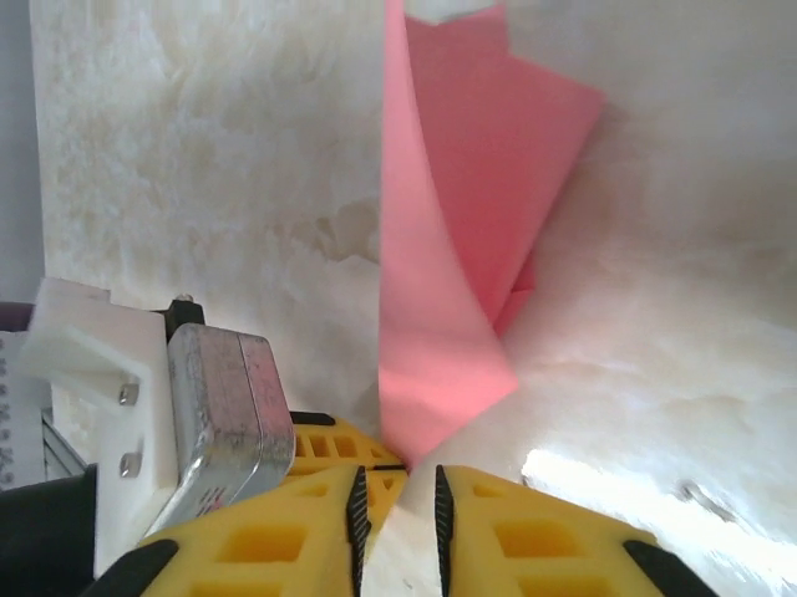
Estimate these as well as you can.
Input: would 20 millimeters of forward travel leave the gripper short of the white block seen at <87, 361>
True or false?
Output: true
Input: Estimate the vertical offset, in the gripper's own frame, from the end-effector axis to the white block seen at <87, 361>.
Output: In the end effector frame, the vertical misalignment between the approach axis and the white block seen at <87, 361> is 9 millimeters up.
Input: left/right distance from the fingertips to the white block seen at <87, 361>
Output: With respect to the gripper tips, the lateral displacement of the white block seen at <87, 361> is 75 millimeters to the left.
